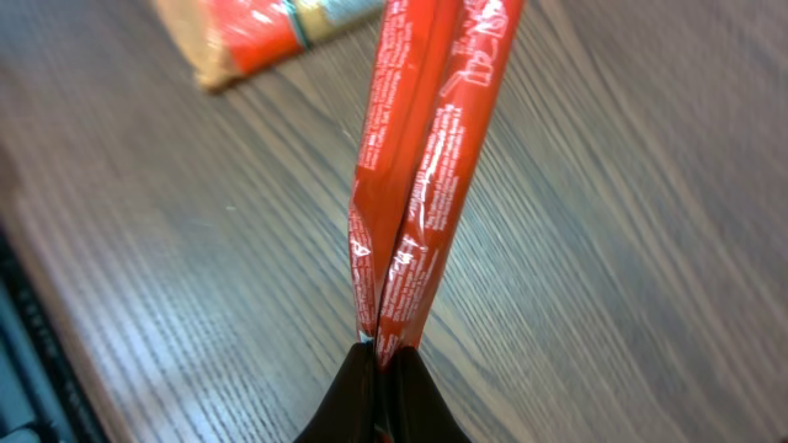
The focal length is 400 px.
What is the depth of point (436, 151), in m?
0.09
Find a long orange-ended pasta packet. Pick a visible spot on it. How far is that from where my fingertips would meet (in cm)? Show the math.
Where the fingertips would meet: at (389, 366), depth ~ 9.5 cm
Long orange-ended pasta packet: at (400, 327), depth ~ 8.8 cm
Ahead = object depth - fingertip depth = 8.8 - 9.5 = -0.7 cm
Right of the fingertips ~ 0.2 cm
Down from the fingertips ~ -1.1 cm
Straight-line distance = sqrt(ahead**2 + right**2 + down**2) = sqrt((-0.7)**2 + 0.2**2 + (-1.1)**2) = 1.3 cm
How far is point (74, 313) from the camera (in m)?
0.23
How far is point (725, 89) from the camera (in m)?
0.25
